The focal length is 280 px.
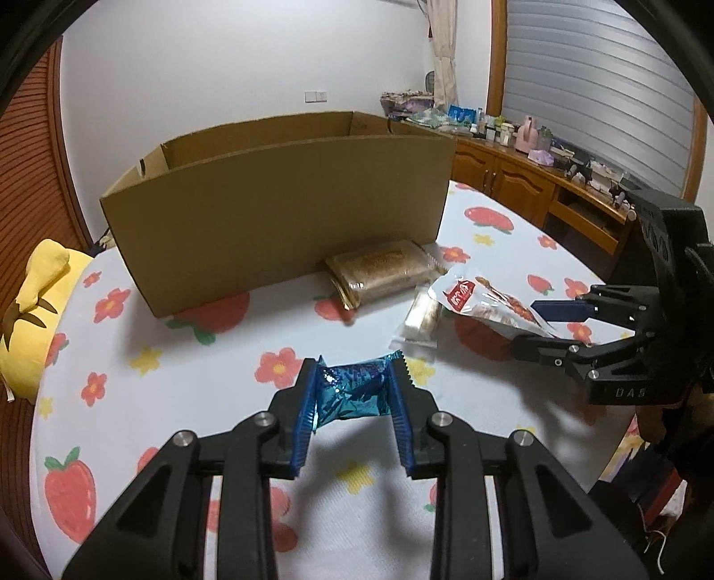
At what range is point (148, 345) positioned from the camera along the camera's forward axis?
0.18 m

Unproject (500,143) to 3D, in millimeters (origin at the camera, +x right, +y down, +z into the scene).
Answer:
(928, -974, 1369)

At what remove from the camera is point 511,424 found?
0.15 metres

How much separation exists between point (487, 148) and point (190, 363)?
62.12 inches

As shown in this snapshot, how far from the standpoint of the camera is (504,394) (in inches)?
6.43

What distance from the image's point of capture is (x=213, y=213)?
17.0cm

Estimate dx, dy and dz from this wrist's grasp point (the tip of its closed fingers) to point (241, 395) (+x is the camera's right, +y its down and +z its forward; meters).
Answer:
(-0.073, 0.030, 0.029)

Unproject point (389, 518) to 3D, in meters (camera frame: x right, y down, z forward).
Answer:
(0.019, 0.117, 0.109)

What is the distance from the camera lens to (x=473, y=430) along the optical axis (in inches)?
2.75

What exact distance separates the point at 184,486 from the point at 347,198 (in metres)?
0.21

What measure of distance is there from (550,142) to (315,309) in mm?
1725

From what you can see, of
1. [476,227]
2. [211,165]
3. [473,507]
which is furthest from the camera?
[476,227]

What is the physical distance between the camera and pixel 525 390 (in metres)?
0.16

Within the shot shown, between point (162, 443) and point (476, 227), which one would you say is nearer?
point (162, 443)

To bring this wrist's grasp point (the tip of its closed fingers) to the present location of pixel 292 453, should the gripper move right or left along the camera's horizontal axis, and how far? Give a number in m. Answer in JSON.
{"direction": "left", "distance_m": 0.017}

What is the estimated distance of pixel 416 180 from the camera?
22.7cm

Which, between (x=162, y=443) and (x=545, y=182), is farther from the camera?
(x=545, y=182)

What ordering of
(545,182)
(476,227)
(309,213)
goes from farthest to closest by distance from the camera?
(545,182) > (476,227) > (309,213)

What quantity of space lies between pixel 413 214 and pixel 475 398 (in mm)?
177

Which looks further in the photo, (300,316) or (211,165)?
(300,316)

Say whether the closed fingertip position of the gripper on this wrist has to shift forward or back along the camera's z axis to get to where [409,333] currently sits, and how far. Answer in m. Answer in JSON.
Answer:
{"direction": "forward", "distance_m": 0.063}

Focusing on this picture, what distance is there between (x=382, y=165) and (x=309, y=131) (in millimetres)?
231

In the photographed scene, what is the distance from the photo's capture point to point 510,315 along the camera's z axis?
0.17 metres

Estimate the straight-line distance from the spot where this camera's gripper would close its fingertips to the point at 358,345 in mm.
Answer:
64

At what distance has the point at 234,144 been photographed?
323 mm

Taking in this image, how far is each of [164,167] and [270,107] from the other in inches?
68.75

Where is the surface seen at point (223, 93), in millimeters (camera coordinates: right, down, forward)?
(-881, -1366, 1311)
